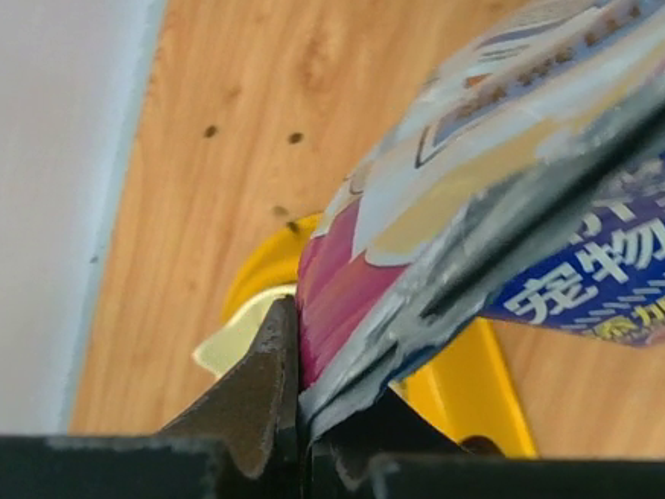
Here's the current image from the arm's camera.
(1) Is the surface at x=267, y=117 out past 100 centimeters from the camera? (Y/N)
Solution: N.
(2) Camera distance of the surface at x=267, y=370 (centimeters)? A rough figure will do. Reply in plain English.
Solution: The surface at x=267, y=370 sits 10 centimeters from the camera.
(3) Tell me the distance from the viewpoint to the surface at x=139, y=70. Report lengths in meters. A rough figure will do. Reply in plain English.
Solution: The surface at x=139, y=70 lies at roughly 0.53 meters from the camera.
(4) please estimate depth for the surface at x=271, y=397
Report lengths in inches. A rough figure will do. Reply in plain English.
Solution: The surface at x=271, y=397 has a depth from the camera of 4 inches.
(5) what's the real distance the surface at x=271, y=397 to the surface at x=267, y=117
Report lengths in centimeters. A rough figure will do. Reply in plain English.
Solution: Taking depth into account, the surface at x=271, y=397 and the surface at x=267, y=117 are 40 centimeters apart.
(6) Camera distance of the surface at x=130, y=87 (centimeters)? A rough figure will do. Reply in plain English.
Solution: The surface at x=130, y=87 appears at a camera distance of 54 centimeters.
